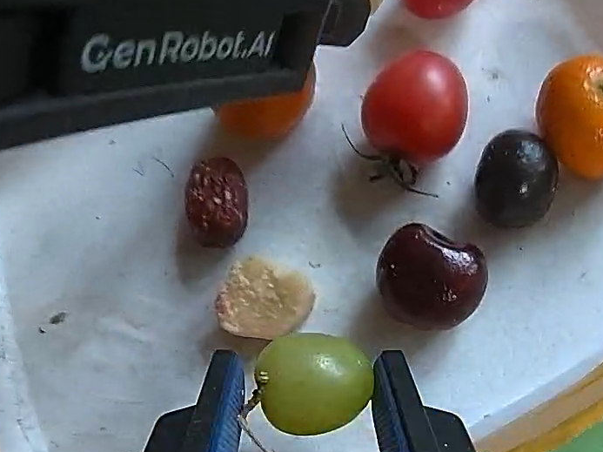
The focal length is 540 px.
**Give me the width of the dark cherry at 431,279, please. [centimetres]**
2.9

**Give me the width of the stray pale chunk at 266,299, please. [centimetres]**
2.6

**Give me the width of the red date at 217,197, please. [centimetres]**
2.0

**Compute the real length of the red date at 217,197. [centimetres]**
2.9

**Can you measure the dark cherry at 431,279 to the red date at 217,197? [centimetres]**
7.0

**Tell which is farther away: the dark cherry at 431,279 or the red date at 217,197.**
red date

